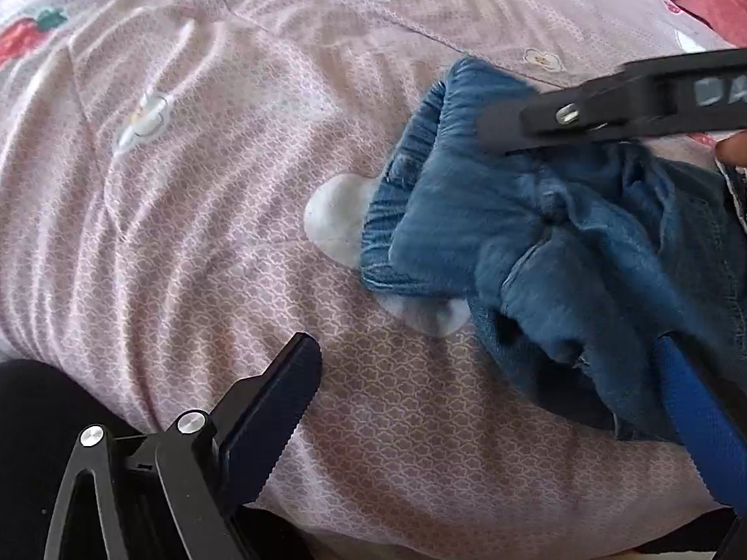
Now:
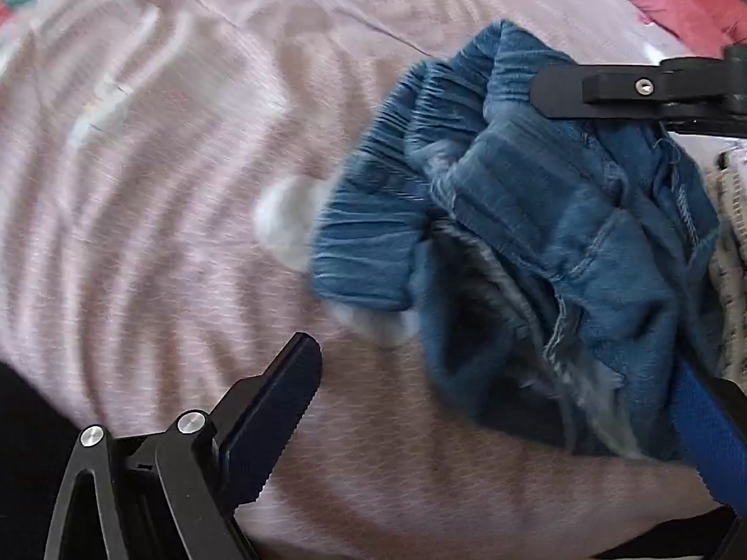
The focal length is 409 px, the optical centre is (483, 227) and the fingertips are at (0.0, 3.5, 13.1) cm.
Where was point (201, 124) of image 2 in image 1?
[245, 128]
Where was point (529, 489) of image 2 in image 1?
[579, 475]
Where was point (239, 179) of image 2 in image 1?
[287, 179]
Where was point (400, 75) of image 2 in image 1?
[437, 76]
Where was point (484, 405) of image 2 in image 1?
[537, 389]
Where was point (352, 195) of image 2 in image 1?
[392, 195]
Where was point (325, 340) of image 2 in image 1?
[377, 332]
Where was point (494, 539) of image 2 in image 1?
[543, 527]
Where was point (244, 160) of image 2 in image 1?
[291, 161]
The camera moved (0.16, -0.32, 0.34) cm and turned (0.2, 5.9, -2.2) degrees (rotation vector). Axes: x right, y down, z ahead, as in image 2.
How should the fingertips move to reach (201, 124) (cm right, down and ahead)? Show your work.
Match in image 1: (245, 128)
Lens distortion: too large to triangulate
Depth ≈ 12.8 cm
Right of the camera ≈ -11.0 cm
Down from the camera ≈ -4.0 cm
Offset = (right, down, depth) - fingertips = (-11.0, -4.0, 12.8) - (0.0, 3.5, 13.1) = (-11.0, -7.5, -0.3) cm
Would closing now pinch that exact spot? no
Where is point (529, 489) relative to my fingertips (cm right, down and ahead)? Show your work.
Match in image 1: (579, 475)
Lens distortion: too large to triangulate
Depth ≈ 13.1 cm
Right of the camera ≈ 1.8 cm
Down from the camera ≈ 9.9 cm
Offset = (right, down, depth) - fingertips = (1.8, 9.9, 13.1) - (0.0, 3.5, 13.1) = (1.8, 6.4, 0.0) cm
Would closing now pinch that exact spot? no
